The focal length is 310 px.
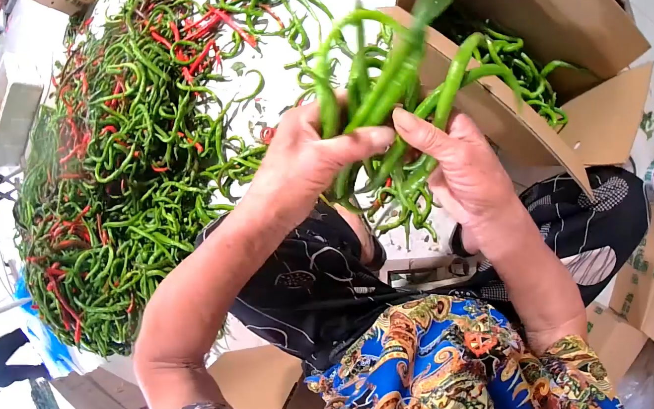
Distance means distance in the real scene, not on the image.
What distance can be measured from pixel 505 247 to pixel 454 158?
10.4cm

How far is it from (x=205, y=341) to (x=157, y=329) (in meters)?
0.048

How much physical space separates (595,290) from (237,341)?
0.900 metres

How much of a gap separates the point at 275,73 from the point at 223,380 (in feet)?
2.520

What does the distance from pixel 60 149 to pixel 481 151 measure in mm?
1009

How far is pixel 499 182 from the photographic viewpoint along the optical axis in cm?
21.1

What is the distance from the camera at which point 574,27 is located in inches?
11.61

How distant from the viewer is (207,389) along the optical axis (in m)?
0.242

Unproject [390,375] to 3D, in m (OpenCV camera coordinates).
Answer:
(0.061, 0.166, 0.258)

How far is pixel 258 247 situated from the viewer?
0.809 feet

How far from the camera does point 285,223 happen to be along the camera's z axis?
0.243 meters

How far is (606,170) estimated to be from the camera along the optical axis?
28.6 cm

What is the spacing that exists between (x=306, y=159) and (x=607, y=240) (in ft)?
1.199

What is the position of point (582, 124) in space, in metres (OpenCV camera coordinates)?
(0.431, -0.125, 0.364)

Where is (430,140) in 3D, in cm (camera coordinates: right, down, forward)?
(7.9, -4.8, 21.8)

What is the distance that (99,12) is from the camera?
0.768 meters

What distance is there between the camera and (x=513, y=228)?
0.225m

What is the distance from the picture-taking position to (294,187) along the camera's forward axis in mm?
224
